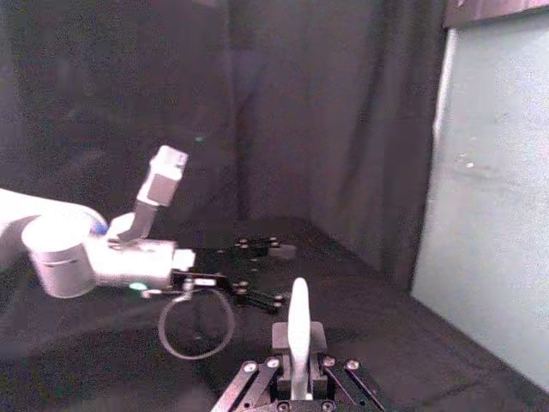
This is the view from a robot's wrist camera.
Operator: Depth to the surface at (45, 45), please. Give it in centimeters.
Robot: Estimated at 64.5cm.
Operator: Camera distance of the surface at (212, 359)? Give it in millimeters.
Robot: The camera is 423mm from the surface at (212, 359).
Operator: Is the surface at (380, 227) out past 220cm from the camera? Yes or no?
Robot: no
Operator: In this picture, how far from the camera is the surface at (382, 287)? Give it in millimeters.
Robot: Approximately 593mm.
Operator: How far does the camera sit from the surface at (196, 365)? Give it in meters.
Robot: About 0.413m from the camera.
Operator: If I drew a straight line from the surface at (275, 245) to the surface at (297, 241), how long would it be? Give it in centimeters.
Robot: That's roughly 32.8cm.
